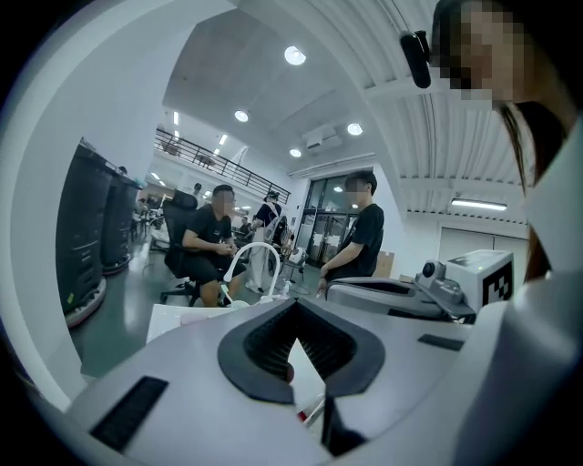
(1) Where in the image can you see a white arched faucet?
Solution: (254, 245)
